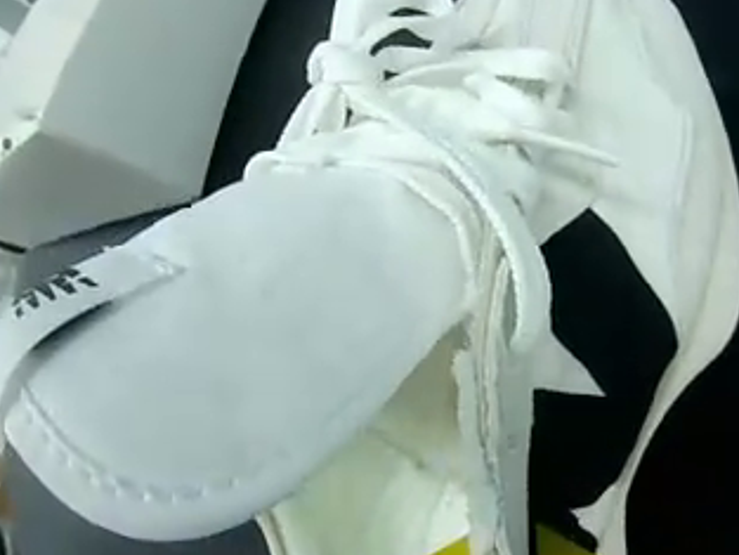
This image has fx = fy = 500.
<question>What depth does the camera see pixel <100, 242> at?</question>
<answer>16.7 in from the camera.</answer>
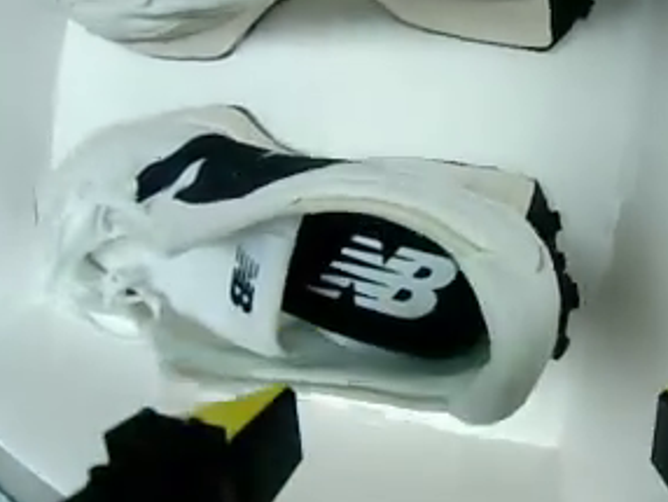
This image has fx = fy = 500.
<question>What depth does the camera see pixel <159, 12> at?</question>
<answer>7.6 in from the camera.</answer>
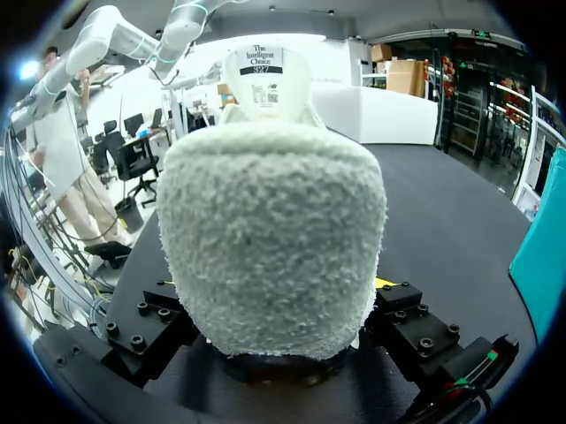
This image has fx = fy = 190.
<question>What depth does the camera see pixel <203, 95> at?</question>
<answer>138.3 in from the camera.</answer>
